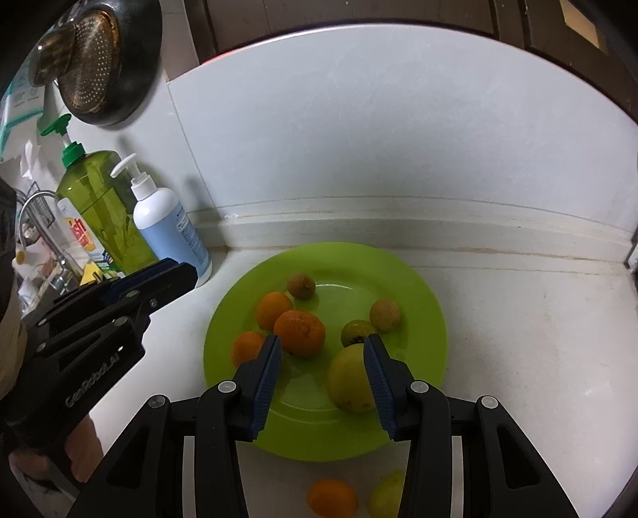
Judging by the image, how wide do you think the orange fruit at (x=300, y=331) is? A rough figure will do. Reply in plain English. Width-wise, the orange fruit at (x=300, y=331) comes in at 0.04 m.
